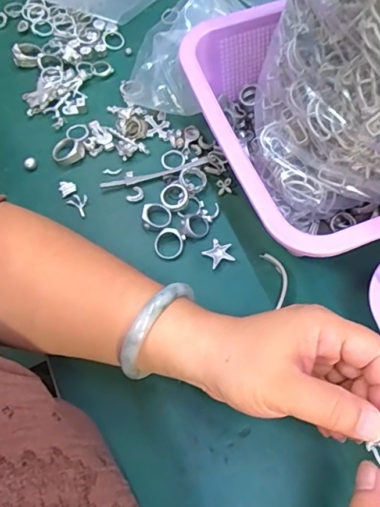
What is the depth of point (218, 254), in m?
0.356
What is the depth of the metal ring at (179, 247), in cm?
35.8
